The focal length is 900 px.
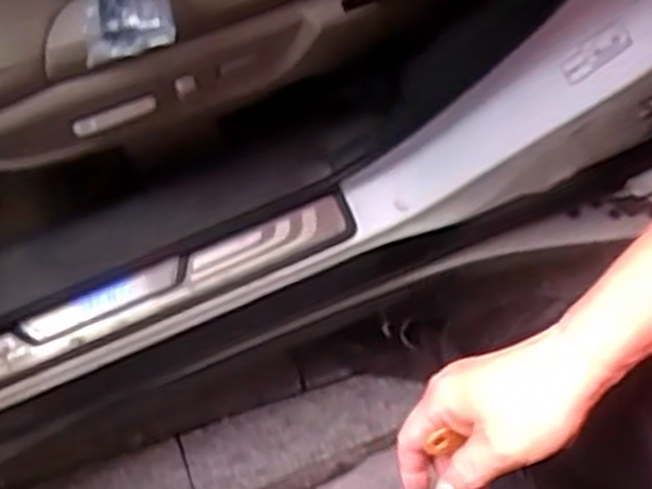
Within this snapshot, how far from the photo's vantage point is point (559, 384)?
496 mm

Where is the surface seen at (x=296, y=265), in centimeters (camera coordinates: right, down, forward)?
(-3.5, 2.4, 102.8)

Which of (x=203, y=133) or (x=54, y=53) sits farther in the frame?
(x=203, y=133)

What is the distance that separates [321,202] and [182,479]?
56.1 centimetres

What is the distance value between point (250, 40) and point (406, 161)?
241mm

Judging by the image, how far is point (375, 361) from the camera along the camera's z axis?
1402 millimetres

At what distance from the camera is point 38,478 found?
4.454ft

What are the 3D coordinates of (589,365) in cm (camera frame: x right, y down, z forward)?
(14.3, 6.6, 49.4)

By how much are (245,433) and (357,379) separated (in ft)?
0.64

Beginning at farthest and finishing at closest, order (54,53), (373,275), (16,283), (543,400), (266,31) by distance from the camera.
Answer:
(373,275)
(16,283)
(266,31)
(54,53)
(543,400)

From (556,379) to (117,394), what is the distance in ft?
2.38

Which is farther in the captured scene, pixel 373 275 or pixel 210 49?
pixel 373 275

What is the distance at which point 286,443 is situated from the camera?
138.2cm

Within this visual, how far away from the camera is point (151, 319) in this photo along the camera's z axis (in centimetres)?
100.1

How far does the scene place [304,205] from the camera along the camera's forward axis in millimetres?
1025

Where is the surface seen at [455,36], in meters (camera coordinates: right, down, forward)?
(0.130, -0.210, 0.921)

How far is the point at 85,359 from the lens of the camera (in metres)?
0.99

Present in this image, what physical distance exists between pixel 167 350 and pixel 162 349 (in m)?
0.01

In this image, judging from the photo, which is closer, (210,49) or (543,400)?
(543,400)

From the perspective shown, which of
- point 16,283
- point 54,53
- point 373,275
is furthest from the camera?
point 373,275

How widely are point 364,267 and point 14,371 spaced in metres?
0.44

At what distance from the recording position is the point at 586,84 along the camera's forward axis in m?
0.85

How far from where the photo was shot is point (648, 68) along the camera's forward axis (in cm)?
80.4
